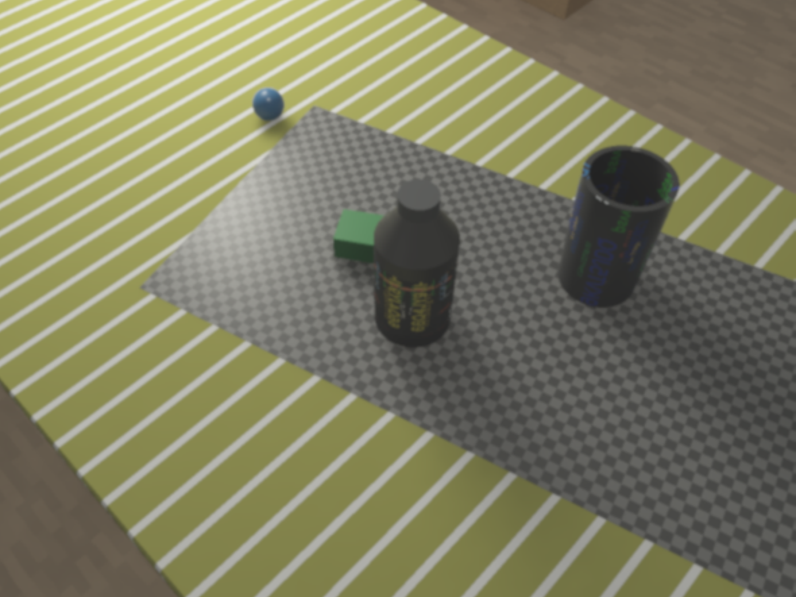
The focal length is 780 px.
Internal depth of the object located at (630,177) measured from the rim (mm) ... 112
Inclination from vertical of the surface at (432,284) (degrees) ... 0
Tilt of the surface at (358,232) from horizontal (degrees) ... 0
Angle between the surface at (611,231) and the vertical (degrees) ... 1
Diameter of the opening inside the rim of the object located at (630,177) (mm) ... 61
